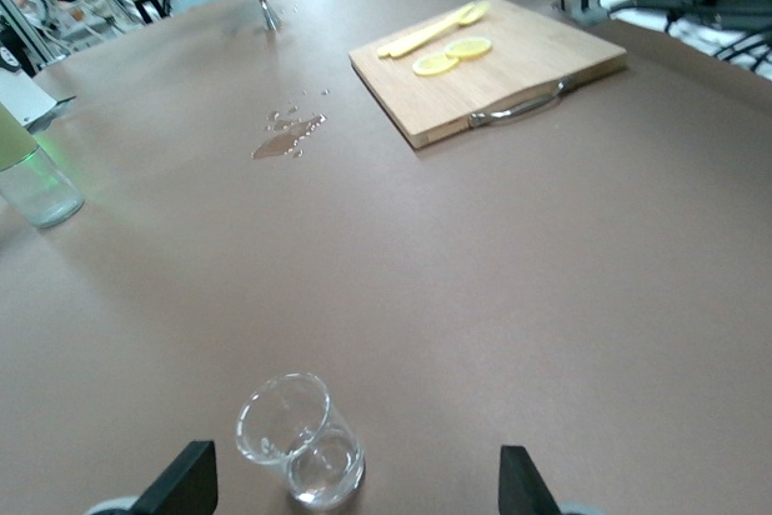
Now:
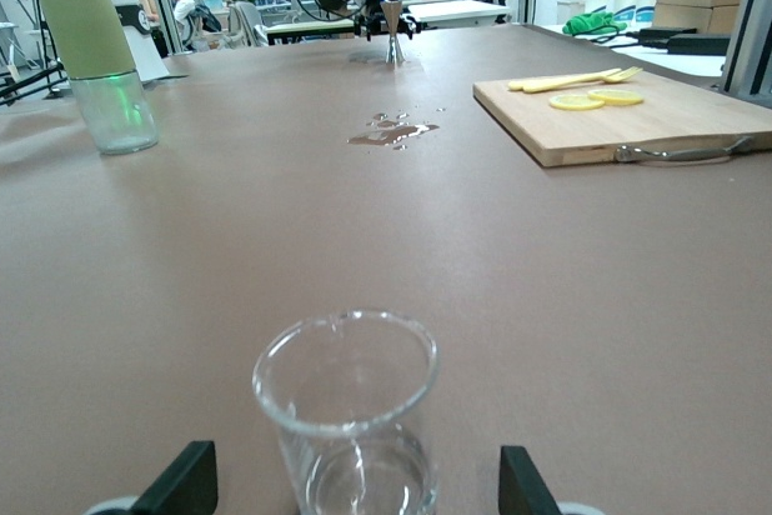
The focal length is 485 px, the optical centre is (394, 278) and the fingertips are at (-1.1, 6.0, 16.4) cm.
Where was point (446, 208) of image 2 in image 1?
[347, 217]
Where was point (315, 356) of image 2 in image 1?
[271, 407]
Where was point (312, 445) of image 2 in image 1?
[285, 461]
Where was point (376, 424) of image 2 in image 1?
[318, 431]
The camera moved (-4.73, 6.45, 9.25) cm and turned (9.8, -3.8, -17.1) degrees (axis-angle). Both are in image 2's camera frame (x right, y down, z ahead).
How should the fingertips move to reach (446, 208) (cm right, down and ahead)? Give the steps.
In image 1: (347, 217)
Lens distortion: small
Corrected for the turn = (347, 217) rotated by (-9.8, 3.8, 17.1) degrees = (387, 293)
Parallax in y = 293 - 208 = 85 px
Pixels from centre = 293 - 278 = 15 px
Depth = (focal length · move down - pixels from centre · move ahead) / parallax = (485 · 6.45 - 15 · 9.25) / 85 = (3128.25 - 138.75) / 85 = 2989.5 / 85 = 35.2 cm
Right of the camera = (x - centre x) · depth / focal length = (446 - 394) · 35.2 / 485 = 3.8 cm
Down from the camera = (y - centre y) · depth / focal length = (208 - 278) · 35.2 / 485 = -5.1 cm
Offset = (right, down, depth) - fingertips = (3.8, -5.1, 35.2) - (-1.1, 6.0, 16.4) = (4.9, -11.1, 18.8) cm
Would the fingertips close on that exact spot? no
